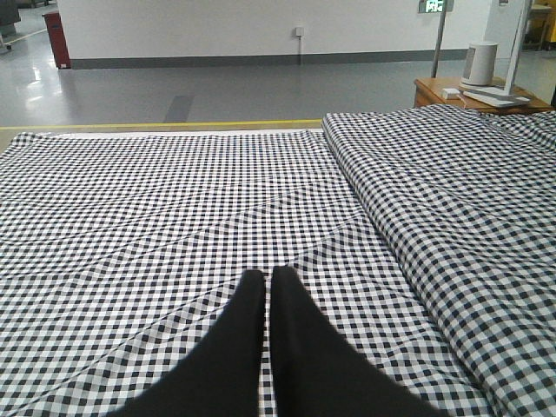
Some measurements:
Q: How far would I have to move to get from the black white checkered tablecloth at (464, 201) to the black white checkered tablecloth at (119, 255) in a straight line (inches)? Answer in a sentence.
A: Taking depth into account, the black white checkered tablecloth at (464, 201) and the black white checkered tablecloth at (119, 255) are 27.4 inches apart.
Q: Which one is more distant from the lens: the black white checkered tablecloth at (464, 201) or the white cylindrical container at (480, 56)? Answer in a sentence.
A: Measured from the camera, the farther of the black white checkered tablecloth at (464, 201) and the white cylindrical container at (480, 56) is the white cylindrical container.
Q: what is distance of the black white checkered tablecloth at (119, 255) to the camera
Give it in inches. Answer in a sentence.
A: The black white checkered tablecloth at (119, 255) lies at roughly 34.2 inches from the camera.
